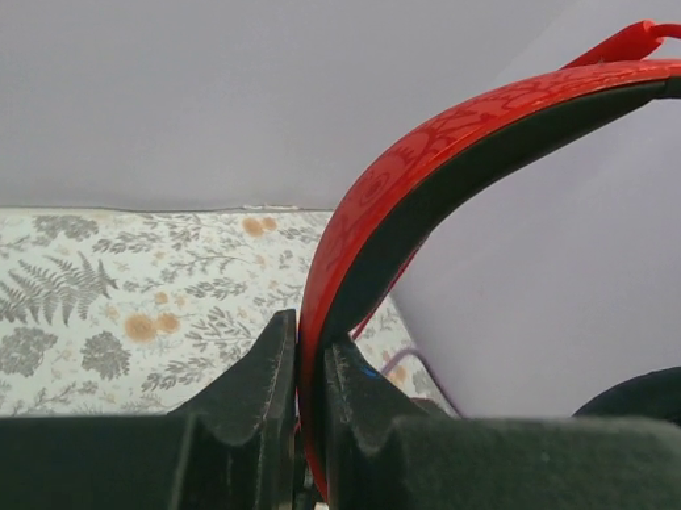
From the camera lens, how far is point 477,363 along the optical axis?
93.9 cm

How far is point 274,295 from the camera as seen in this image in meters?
0.83

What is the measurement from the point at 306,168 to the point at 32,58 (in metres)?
0.47

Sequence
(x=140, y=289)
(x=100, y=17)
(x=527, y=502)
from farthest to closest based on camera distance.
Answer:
(x=140, y=289) → (x=100, y=17) → (x=527, y=502)

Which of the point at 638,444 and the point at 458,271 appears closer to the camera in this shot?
the point at 638,444

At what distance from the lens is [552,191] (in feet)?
2.77

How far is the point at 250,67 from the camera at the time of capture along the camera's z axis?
0.64m

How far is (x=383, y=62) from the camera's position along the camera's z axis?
0.75 meters

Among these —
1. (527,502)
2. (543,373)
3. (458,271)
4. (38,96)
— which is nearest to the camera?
(527,502)

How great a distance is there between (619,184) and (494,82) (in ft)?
0.91

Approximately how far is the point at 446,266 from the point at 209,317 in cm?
46.3

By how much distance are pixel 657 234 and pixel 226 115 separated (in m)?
0.63

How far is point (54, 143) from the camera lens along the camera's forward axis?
1.970 feet

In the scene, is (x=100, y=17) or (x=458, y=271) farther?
(x=458, y=271)

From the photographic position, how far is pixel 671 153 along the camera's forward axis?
73.4cm

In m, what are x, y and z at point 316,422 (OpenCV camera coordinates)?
(-0.006, 0.041, 0.124)

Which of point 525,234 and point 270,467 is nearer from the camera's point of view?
point 270,467

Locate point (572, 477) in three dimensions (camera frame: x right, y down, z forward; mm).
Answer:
(14, 14, 32)

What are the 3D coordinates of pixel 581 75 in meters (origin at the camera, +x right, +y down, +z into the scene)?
(0.053, -0.039, 0.116)

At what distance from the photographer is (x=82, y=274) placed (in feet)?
2.12

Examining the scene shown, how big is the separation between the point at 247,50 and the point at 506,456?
25.58 inches

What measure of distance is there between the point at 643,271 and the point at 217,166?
64.5cm

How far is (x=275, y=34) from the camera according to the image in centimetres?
61.5
